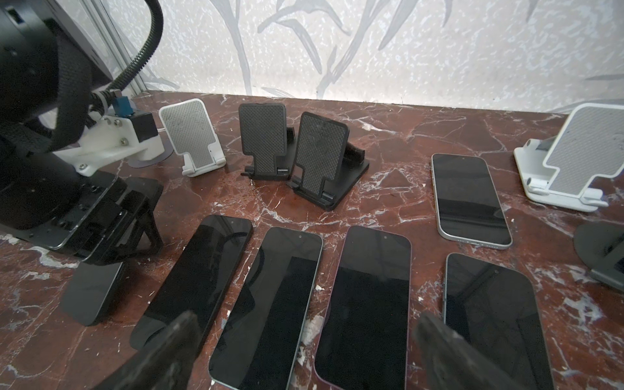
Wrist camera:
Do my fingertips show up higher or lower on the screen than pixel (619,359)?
Higher.
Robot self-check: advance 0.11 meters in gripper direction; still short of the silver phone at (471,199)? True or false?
True.
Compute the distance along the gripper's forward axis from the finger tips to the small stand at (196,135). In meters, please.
0.289
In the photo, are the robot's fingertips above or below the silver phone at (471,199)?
Below.
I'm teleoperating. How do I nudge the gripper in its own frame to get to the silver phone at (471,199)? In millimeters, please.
right 217, down 41, forward 185
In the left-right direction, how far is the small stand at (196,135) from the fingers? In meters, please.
left 0.165
